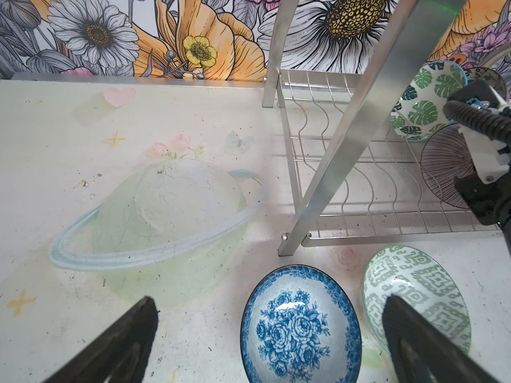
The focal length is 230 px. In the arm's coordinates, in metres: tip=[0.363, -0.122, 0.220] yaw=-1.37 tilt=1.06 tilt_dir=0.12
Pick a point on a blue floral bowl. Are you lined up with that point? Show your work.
Blue floral bowl: at (299, 325)
Going straight down, the gripper lands at: (248, 333)
Offset right in the image ≈ 0.061 m
Offset up in the image ≈ 0.008 m
Image right, in the arm's axes = (cos(yaw), sin(yaw)) = (cos(-1.37), sin(-1.37)) = (0.199, -0.980)
Image up, in the arm's axes = (-sin(yaw), cos(yaw)) = (0.980, 0.199)
Move = offset right * image right + offset up * image up = 0.061 * (0.199, -0.980) + 0.008 * (0.980, 0.199) = (0.020, -0.058) m
Goal = tip + move = (0.363, -0.122) + (0.020, -0.058) = (0.383, -0.180) m
Distance to move = sqrt(0.020^2 + (-0.058)^2) = 0.061 m
Lined up (within 0.02 m)? 0.061 >= 0.02, so no
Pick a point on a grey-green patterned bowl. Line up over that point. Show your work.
Grey-green patterned bowl: at (404, 273)
Going straight down, the gripper lands at: (248, 333)
Offset right in the image ≈ 0.199 m
Offset up in the image ≈ 0.061 m
Image right, in the arm's axes = (cos(yaw), sin(yaw)) = (cos(-1.37), sin(-1.37)) = (0.199, -0.980)
Image up, in the arm's axes = (-sin(yaw), cos(yaw)) = (0.980, 0.199)
Move = offset right * image right + offset up * image up = 0.199 * (0.199, -0.980) + 0.061 * (0.980, 0.199) = (0.099, -0.183) m
Goal = tip + move = (0.363, -0.122) + (0.099, -0.183) = (0.462, -0.305) m
Distance to move = sqrt(0.099^2 + (-0.183)^2) = 0.208 m
Lined up before moving (within 0.02 m)? 0.208 >= 0.02, so no
